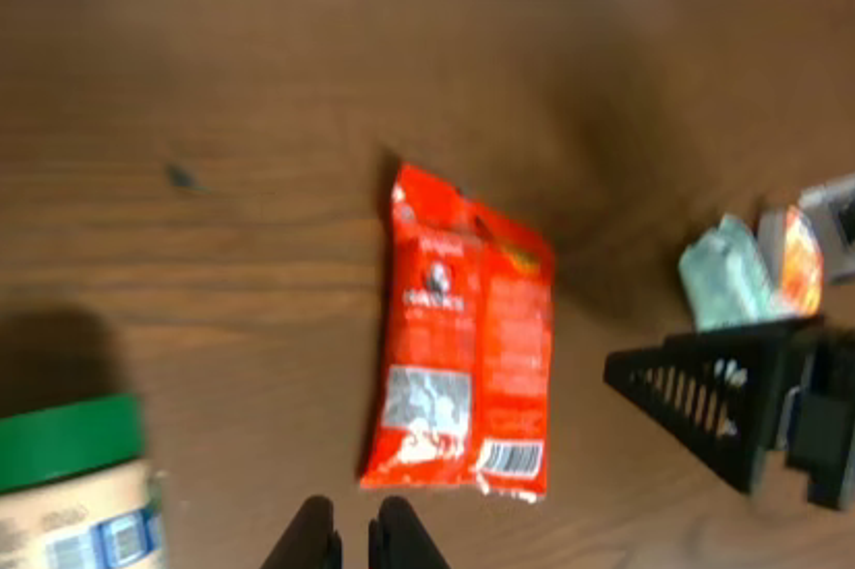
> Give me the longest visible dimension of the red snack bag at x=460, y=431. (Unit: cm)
Best guess, 15.6 cm.
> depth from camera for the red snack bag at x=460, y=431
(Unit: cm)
It's 34.2 cm away.
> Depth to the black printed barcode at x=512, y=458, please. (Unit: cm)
Roughly 35.6 cm.
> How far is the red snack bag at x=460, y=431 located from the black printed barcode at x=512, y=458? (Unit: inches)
roughly 1.5 in
